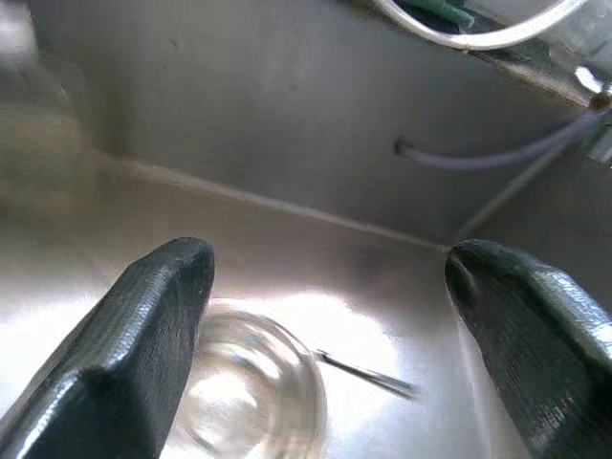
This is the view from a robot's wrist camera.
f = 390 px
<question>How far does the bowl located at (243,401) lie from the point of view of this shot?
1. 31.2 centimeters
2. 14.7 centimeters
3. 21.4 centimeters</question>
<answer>1.</answer>
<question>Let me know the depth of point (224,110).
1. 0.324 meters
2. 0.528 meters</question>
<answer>1.</answer>
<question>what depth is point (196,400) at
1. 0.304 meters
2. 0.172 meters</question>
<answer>1.</answer>
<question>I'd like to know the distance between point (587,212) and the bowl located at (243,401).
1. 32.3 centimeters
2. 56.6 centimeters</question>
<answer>1.</answer>
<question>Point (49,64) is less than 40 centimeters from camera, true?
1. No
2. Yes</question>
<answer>2.</answer>
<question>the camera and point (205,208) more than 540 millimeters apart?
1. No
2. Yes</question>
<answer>1.</answer>
